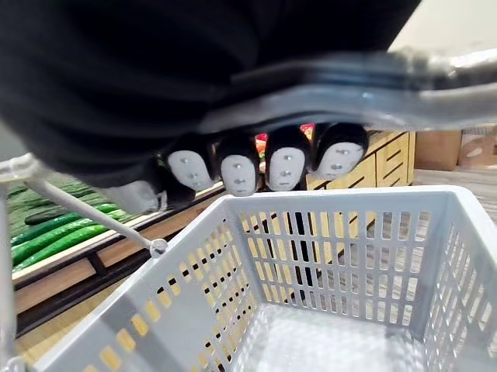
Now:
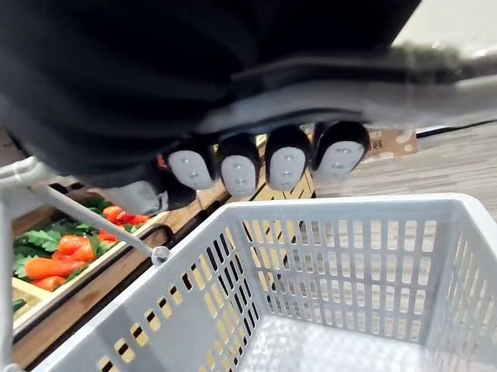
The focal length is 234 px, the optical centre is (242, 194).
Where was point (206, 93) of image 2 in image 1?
on the gripper
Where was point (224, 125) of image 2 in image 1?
on the gripper
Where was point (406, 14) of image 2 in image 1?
on the gripper
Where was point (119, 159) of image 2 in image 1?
on the gripper
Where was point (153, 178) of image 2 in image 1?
on the gripper
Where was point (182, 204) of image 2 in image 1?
on the gripper
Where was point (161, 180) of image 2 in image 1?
on the gripper
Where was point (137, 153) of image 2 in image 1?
on the gripper
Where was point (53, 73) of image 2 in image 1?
on the gripper
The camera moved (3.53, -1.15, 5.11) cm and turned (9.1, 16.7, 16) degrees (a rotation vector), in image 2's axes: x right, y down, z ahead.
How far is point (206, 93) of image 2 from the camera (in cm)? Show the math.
Same point in image 1: it moves with the camera, so can't triangulate
Depth by eye: about 6.0 cm
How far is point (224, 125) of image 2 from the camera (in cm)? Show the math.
Same point in image 1: it moves with the camera, so can't triangulate
Depth by eye: about 7.1 cm
